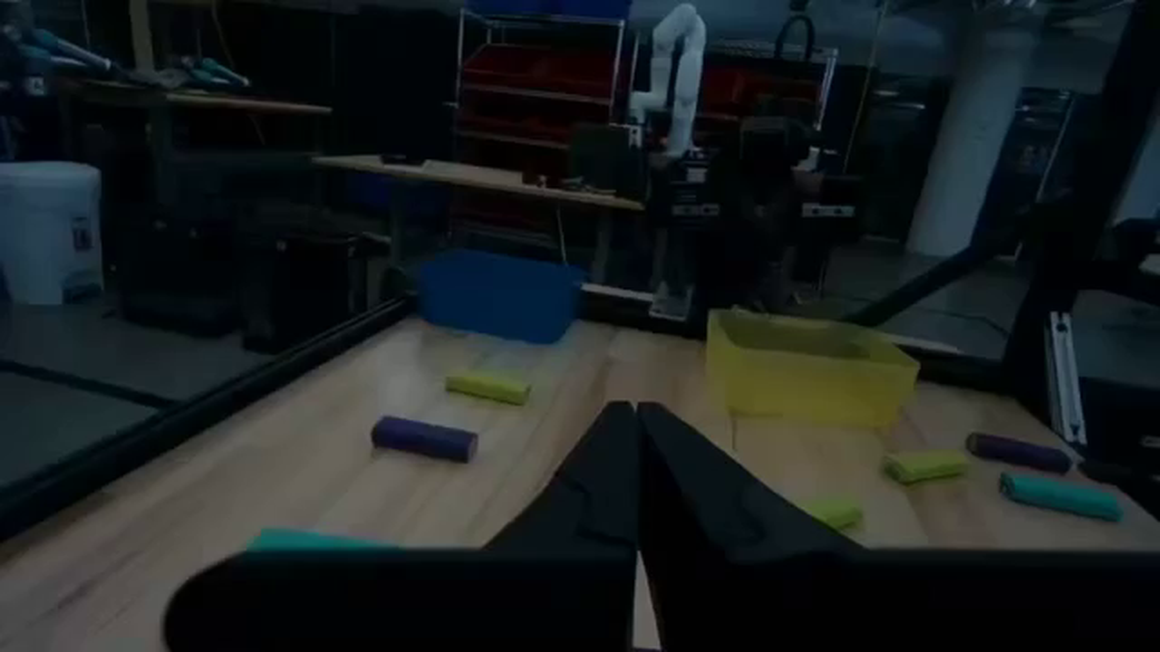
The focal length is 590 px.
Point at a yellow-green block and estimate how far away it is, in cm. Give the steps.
Position in the image: (497, 388)
Endpoints: (448, 378), (528, 394)
Size in pixels = sqrt((528 - 448)^2 + (394 - 378)^2) = 82 px
Physical size ≈ 7.8 cm
Depth = focal length * physical size / size in pixels = 590 * 7.8 / 82 = 56.1 cm
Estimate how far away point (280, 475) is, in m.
0.394
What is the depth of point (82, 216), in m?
2.665
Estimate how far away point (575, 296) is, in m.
0.752
